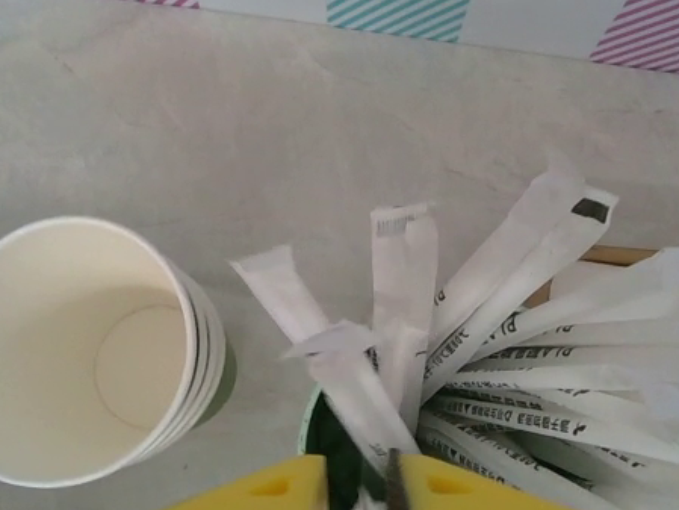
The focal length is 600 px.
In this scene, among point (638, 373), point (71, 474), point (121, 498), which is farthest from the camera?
point (121, 498)

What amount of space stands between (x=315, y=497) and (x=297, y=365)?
0.28 metres

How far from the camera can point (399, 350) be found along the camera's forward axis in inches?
6.92

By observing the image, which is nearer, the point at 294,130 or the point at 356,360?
the point at 356,360

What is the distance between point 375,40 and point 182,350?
23.9 centimetres

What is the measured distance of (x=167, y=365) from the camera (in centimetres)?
30.5

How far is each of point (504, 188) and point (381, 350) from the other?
235 mm

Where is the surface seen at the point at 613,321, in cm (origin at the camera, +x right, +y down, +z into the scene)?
(7.6, 1.8, 16.2)

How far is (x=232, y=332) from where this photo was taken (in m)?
0.35

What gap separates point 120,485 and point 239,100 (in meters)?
0.24

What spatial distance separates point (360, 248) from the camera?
36.4cm

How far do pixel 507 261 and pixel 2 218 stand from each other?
330mm

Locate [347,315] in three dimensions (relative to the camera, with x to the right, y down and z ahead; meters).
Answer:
(0.005, 0.036, 0.355)

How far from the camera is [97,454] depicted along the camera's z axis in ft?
0.74

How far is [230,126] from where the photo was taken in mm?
385

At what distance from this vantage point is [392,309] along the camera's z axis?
0.16 meters

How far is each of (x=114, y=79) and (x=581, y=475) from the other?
1.177ft

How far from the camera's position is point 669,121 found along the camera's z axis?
384 millimetres

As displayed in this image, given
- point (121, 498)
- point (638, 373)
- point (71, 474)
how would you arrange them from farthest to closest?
point (121, 498)
point (71, 474)
point (638, 373)

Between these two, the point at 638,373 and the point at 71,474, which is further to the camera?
the point at 71,474

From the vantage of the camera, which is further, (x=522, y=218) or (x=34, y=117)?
(x=34, y=117)

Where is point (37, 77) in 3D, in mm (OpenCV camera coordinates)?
(-200, -117, 394)

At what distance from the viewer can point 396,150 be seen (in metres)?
0.38
